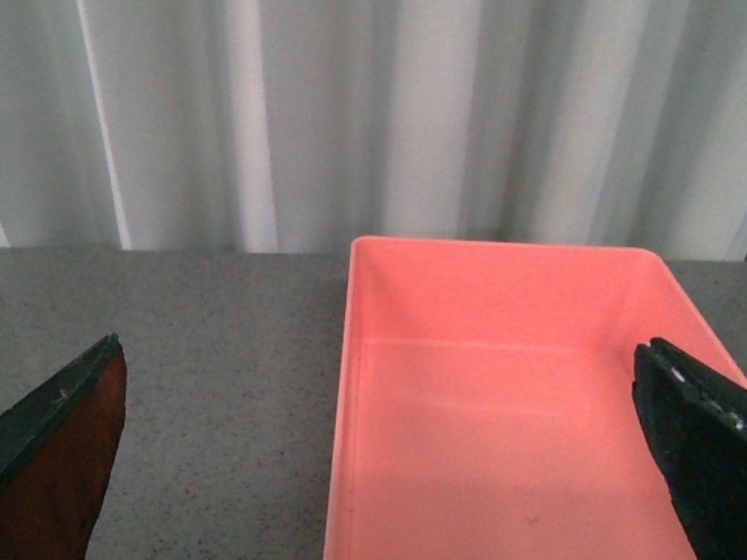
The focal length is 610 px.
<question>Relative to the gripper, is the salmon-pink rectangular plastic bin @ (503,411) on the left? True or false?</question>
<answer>false</answer>
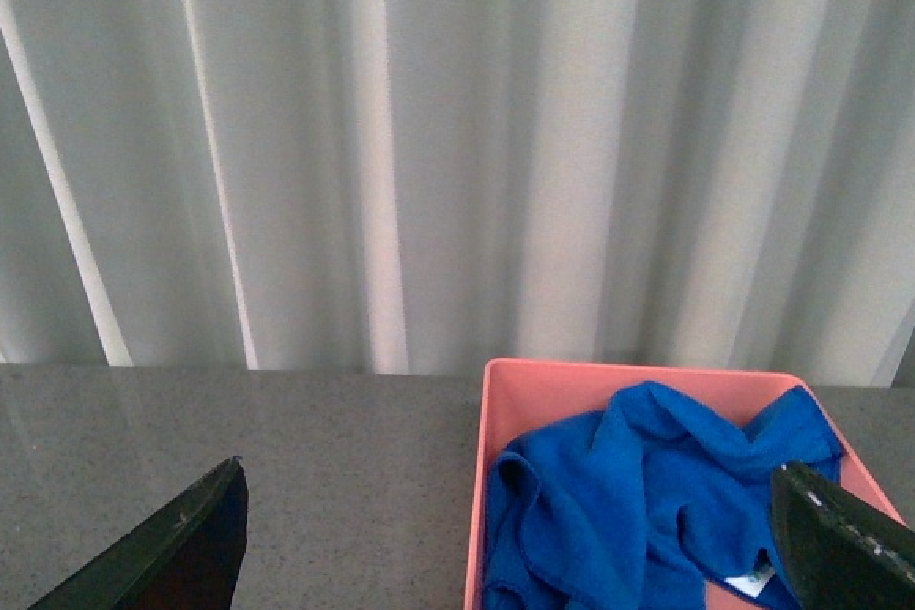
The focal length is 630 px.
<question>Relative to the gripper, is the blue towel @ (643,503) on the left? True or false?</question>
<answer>false</answer>
